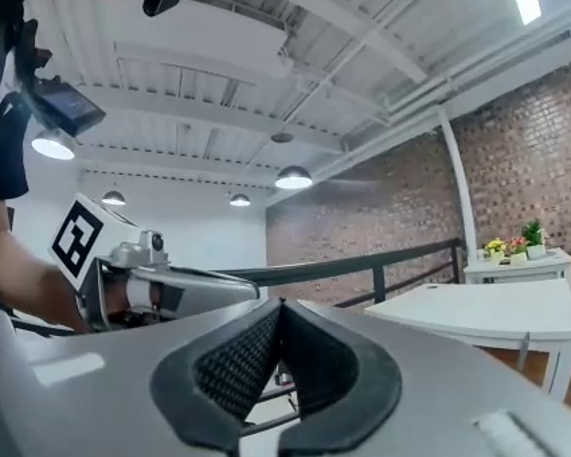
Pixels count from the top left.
Query: How far back from the lens is the spot at (312, 71)? Roughly is fine. Spell it out.
Result: one hundred sixty-six centimetres
Query: Given the spot at (452, 222) and the spot at (371, 171), return the one closer to the camera.
Result: the spot at (452, 222)
Query: Estimate depth: the spot at (290, 108). Roughly is fine. Spell it out.
Result: two hundred fifty-seven centimetres
Query: So how far away from us is the spot at (354, 192) in this picture? Roughly is fine. Spell it out.
Result: three hundred thirty-four centimetres
Query: In this picture, how far from the camera is the spot at (305, 153)? Roughly is fine. Spell it out.
Result: four hundred fourteen centimetres
Query: The spot at (290, 108) is how far from the spot at (452, 222)? Roughly is fine. Spell it out.
Result: two hundred fifty-six centimetres
Query: Tell me the distance from the camera to the spot at (341, 180). Roughly is fine. Spell it out.
Result: three hundred sixty centimetres
Query: Kindly provide the distance between the spot at (371, 171) and the spot at (354, 192). Roughly is fine. Spell it out.
Result: fifty centimetres
